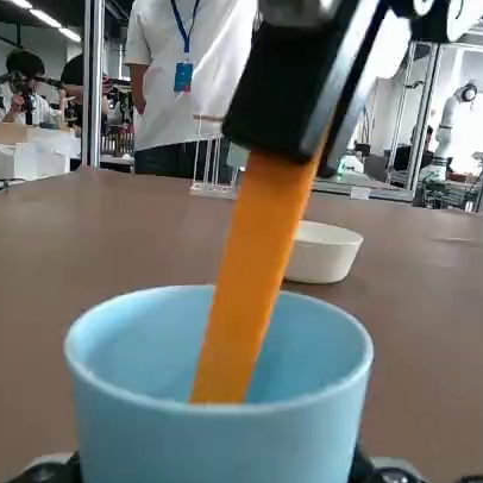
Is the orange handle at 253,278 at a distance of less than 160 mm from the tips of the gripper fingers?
yes
